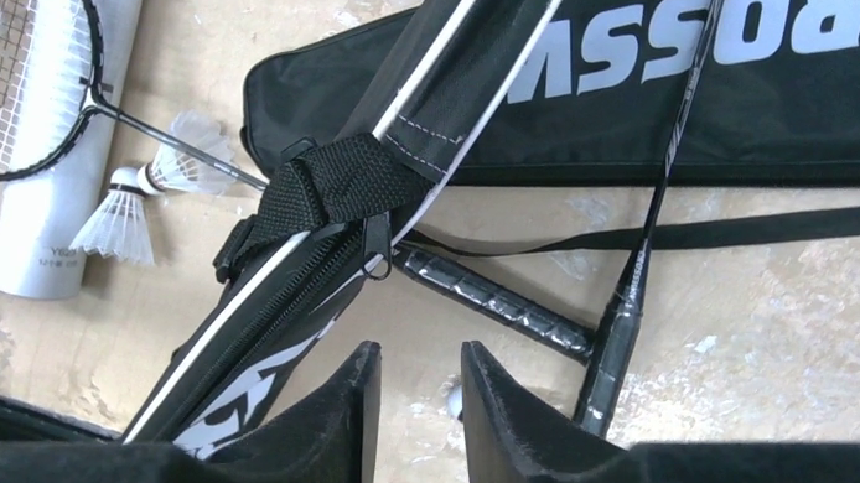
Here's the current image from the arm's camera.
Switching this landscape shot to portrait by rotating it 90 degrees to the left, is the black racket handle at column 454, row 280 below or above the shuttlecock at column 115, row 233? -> above
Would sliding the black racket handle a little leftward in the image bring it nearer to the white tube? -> yes
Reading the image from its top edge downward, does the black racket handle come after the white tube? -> yes
